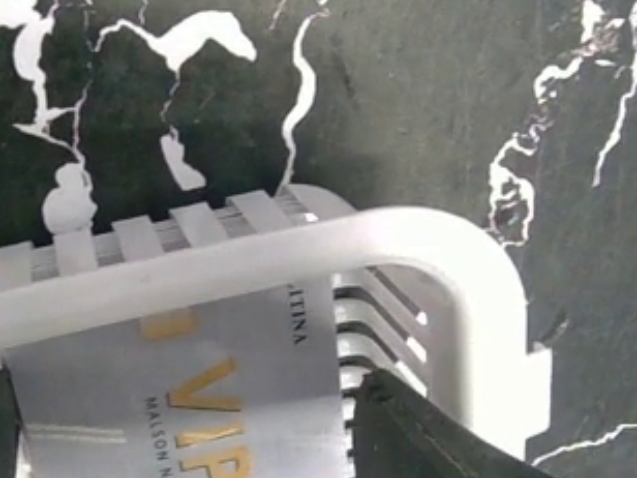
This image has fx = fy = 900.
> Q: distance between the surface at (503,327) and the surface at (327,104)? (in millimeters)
Approximately 47 mm.
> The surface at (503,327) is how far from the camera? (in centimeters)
Somewhere near 13.1 cm.
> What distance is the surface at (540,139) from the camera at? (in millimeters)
About 167 mm.
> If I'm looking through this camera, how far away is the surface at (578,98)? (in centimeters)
Around 16.6 cm.
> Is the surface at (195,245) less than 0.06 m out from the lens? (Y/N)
N
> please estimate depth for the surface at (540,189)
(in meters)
Around 0.171 m.
